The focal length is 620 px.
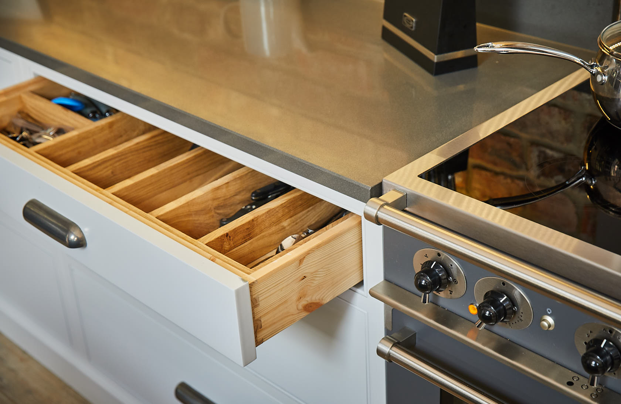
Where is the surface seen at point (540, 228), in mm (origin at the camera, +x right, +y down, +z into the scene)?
(254, 29, 688)

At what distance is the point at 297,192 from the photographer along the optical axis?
99cm

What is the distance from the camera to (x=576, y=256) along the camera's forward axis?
0.63 meters

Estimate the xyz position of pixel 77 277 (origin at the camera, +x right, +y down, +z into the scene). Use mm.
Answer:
(-513, 167, 1373)

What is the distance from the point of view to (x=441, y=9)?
1068 mm

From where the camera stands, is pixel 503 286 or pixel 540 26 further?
pixel 540 26

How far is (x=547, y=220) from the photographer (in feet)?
2.34

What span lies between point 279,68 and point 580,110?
0.54 metres

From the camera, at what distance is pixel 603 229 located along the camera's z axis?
70cm

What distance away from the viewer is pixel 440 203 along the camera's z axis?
2.43ft

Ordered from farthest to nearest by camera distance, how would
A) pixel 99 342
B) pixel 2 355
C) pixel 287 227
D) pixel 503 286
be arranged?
pixel 2 355 → pixel 99 342 → pixel 287 227 → pixel 503 286

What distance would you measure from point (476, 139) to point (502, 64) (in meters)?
0.33

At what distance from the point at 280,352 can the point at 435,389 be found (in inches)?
12.7

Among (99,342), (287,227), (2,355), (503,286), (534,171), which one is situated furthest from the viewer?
(2,355)

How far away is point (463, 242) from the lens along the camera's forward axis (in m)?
0.69

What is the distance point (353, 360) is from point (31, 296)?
40.0 inches

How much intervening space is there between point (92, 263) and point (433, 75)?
672 millimetres

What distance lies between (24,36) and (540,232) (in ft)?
3.98

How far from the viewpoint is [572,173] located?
0.84 metres

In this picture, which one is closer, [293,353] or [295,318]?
[295,318]

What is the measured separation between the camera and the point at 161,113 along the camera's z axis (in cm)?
108

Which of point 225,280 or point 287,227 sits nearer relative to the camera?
point 225,280

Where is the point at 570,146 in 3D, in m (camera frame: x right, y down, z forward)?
(0.38, -0.08, 0.91)
